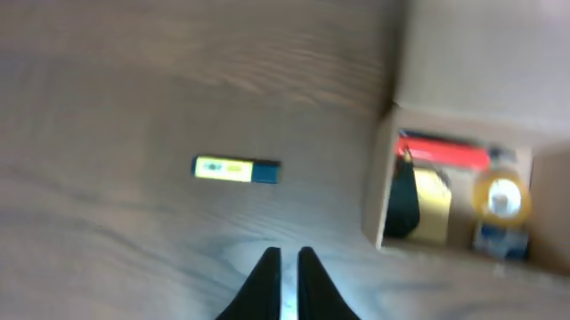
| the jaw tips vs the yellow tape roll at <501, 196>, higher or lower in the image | lower |
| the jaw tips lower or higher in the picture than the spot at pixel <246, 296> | higher |
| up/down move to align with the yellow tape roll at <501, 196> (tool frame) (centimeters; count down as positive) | 11 |
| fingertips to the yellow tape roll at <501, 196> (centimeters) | 35 |
